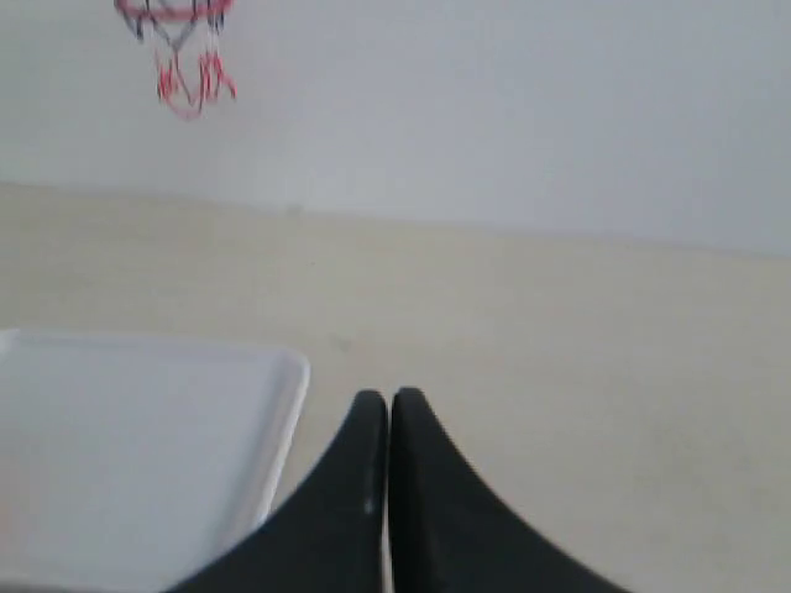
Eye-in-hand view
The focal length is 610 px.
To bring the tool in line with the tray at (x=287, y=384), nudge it left.
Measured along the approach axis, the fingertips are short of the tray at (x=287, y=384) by 29 cm.
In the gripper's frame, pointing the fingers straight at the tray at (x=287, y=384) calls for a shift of 7 cm left and 16 cm down.
